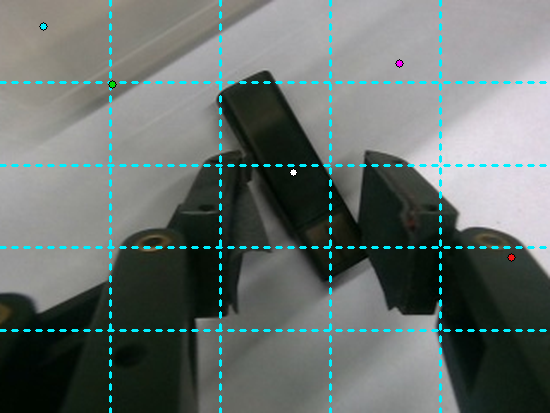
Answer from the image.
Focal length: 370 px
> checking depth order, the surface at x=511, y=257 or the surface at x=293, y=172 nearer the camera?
Should be the surface at x=511, y=257.
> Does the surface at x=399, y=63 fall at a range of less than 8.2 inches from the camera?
yep
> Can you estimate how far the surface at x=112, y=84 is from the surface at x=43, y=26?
approx 1.2 inches
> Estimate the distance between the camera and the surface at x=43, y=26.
The camera is 4.7 inches from the surface at x=43, y=26.
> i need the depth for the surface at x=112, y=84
I'd estimate 4.5 inches.
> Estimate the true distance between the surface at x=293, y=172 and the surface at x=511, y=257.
My estimate is 2.3 inches.
